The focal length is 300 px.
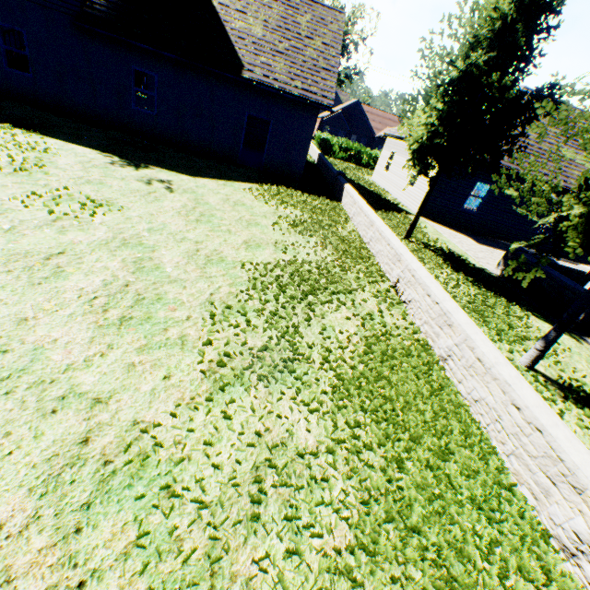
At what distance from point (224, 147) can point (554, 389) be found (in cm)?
1483

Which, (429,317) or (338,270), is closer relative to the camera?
(429,317)

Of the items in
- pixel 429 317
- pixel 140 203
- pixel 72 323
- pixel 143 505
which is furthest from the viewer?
pixel 140 203

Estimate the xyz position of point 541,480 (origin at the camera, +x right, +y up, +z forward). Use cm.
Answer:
(260, -196, 311)

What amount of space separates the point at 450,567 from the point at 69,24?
61.9 ft

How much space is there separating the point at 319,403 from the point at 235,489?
133 centimetres

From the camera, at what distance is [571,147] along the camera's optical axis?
16812 mm

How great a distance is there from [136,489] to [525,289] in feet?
37.9

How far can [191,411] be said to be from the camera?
3.01 metres

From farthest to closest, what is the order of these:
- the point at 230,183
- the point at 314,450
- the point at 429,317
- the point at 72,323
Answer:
1. the point at 230,183
2. the point at 429,317
3. the point at 72,323
4. the point at 314,450

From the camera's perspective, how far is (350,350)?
4.52m

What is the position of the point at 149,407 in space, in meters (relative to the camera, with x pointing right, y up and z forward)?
(-1.44, -1.12, 2.92)

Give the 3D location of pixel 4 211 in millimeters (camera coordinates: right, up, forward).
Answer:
(-5061, 1452, 5133)

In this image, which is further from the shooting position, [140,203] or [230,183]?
[230,183]

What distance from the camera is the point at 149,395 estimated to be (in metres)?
3.04

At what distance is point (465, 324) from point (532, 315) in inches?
207

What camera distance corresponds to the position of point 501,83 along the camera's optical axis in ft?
26.0

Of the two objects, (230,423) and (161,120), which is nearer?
(230,423)

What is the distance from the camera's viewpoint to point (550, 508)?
2.97 meters

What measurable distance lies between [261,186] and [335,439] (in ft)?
34.6

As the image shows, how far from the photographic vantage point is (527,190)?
4.95 metres

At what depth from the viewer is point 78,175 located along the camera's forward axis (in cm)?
746

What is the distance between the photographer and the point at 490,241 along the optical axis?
16188 mm
